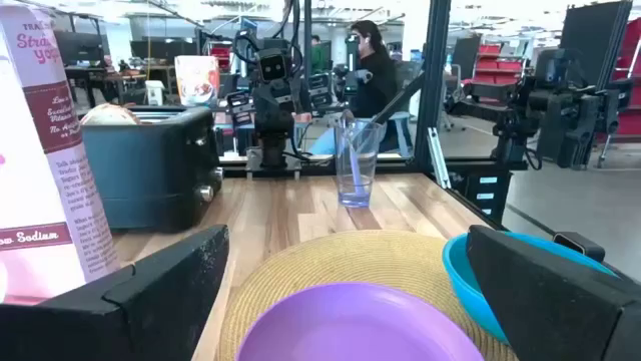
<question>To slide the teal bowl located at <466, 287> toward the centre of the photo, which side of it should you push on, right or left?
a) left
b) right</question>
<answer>b</answer>
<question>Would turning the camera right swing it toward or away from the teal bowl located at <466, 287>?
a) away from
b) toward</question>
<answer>b</answer>
